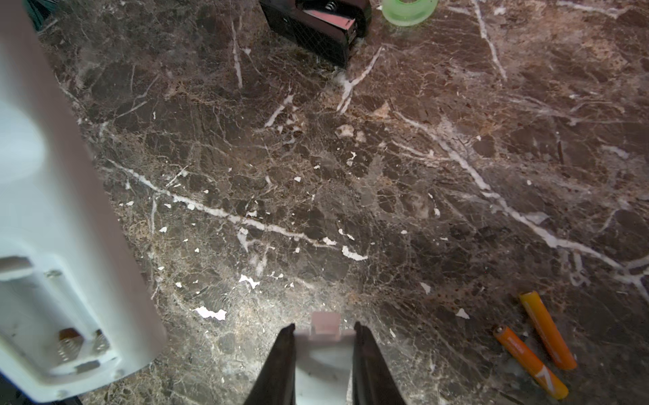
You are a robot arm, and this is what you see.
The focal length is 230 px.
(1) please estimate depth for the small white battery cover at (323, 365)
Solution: Depth: 8.7 cm.
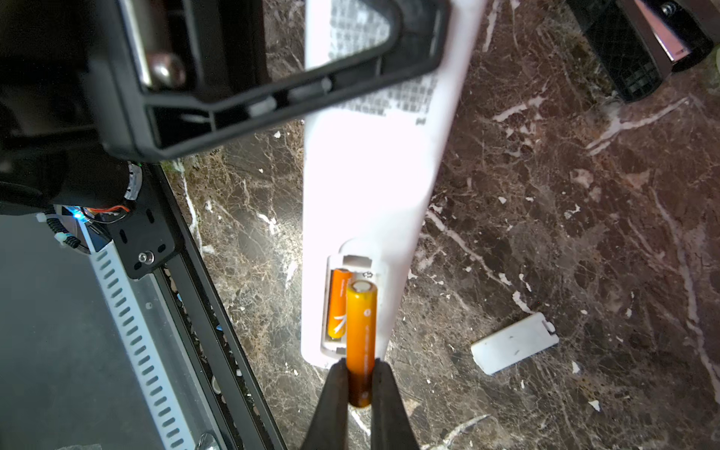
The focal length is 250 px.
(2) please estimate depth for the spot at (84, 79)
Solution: Depth: 5.7 cm.
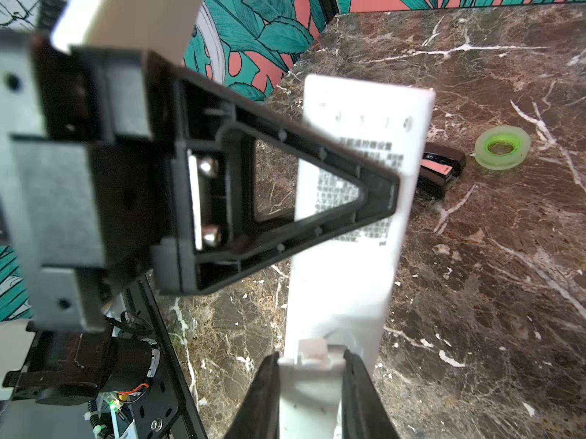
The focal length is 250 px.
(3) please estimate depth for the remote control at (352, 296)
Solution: Depth: 10.9 cm.
